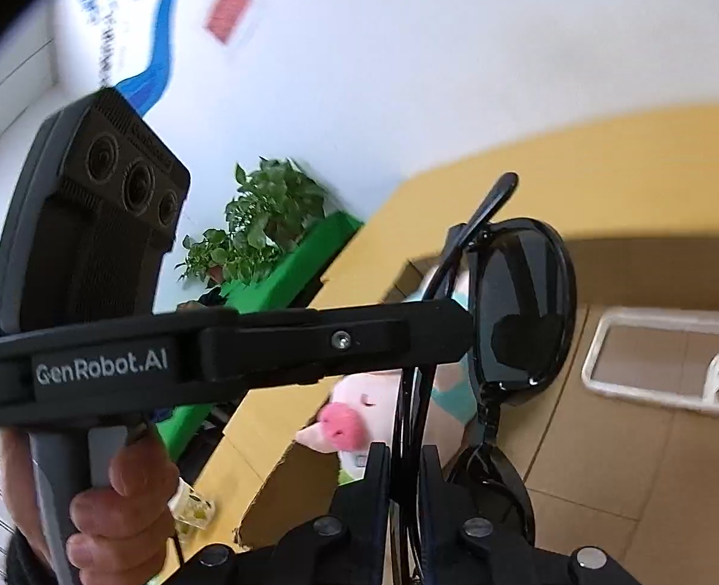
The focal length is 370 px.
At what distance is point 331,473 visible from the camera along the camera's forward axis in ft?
1.02

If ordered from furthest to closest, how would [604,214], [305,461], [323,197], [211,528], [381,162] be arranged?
[323,197], [381,162], [211,528], [604,214], [305,461]

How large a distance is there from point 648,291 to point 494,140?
635 millimetres

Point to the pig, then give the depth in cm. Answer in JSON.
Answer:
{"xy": [353, 408], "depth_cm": 23.1}

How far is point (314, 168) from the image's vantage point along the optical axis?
1.20 metres

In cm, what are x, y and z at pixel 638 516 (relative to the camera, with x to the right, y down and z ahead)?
(15.8, 12.2, 13.6)

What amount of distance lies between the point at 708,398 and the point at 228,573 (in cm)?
26.0

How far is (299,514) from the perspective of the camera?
0.948 ft

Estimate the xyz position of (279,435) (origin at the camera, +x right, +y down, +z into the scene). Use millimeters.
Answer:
(-118, 199, 491)

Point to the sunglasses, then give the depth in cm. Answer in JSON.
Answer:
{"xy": [521, 306], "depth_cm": 9.7}

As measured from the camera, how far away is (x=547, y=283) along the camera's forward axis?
0.306 ft

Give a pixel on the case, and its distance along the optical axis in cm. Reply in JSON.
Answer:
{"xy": [683, 366], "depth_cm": 17.6}

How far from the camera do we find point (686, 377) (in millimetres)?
169

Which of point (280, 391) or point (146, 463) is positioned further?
point (280, 391)

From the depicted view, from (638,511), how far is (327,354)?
7.98 inches

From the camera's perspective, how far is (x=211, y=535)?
0.42 m

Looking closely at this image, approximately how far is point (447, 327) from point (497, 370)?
0.81 inches

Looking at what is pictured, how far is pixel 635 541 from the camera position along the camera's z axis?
12.7 centimetres

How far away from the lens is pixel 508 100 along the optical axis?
663 mm

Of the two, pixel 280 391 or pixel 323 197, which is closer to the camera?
pixel 280 391
